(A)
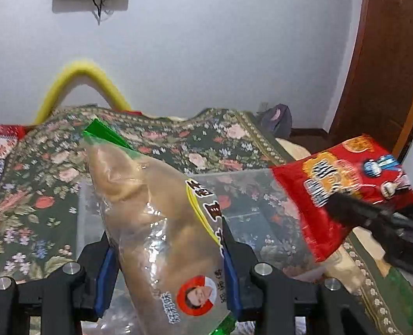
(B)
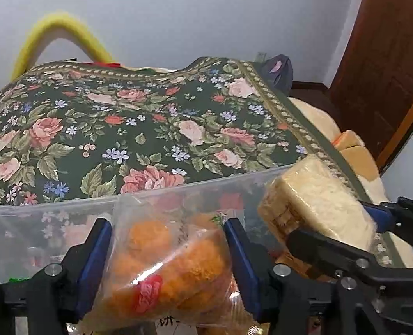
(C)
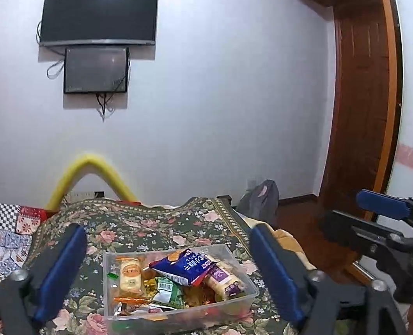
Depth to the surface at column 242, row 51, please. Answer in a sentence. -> From the lens, the surface at column 242, row 51 is about 1.618 m away.
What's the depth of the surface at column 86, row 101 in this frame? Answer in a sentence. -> The photo places the surface at column 86, row 101 at a depth of 1.302 m.
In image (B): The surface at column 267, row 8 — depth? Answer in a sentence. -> The z-distance from the camera to the surface at column 267, row 8 is 1.238 m.
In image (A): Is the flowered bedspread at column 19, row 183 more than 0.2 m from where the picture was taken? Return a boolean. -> true
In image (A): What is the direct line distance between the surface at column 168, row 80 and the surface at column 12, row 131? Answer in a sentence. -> distance from the surface at column 168, row 80 to the surface at column 12, row 131 is roughly 0.966 m
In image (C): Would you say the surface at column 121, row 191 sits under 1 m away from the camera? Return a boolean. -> false
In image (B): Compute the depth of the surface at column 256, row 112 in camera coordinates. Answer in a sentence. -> Along the camera's viewing axis, the surface at column 256, row 112 is 0.399 m out.
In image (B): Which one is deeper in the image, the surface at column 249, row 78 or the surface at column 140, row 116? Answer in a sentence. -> Looking at the surface at column 140, row 116 and the surface at column 249, row 78, the one further back is the surface at column 249, row 78.
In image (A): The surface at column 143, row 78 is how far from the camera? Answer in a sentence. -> The z-distance from the camera to the surface at column 143, row 78 is 1.298 m.
